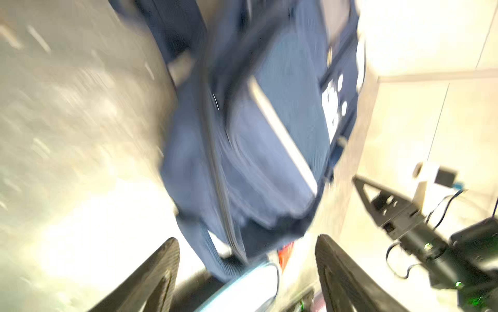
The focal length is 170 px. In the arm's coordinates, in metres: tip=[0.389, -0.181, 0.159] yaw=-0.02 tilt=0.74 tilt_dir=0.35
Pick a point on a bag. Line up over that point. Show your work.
Bag: at (265, 114)
Going straight down, the gripper lands at: (183, 192)
Error right in the image ≈ 0.075 m
Error up in the image ≈ 0.066 m
Image right, in the arm's axes = (cos(yaw), sin(yaw)) = (cos(-0.02), sin(-0.02)) = (1.000, -0.020)
Image up, in the arm's axes = (-sin(yaw), cos(yaw)) = (0.020, 1.000)
Move = error right × image right + error up × image up = 0.075 × (1.000, -0.020) + 0.066 × (0.020, 1.000) = (0.076, 0.065) m
Target = tip + move = (0.389, -0.181) + (0.076, 0.065) = (0.465, -0.116) m
Length of the move = √(0.076² + 0.065²) = 0.100 m
Lined up before the move (within 0.02 m)? 0.100 ≥ 0.02, so no
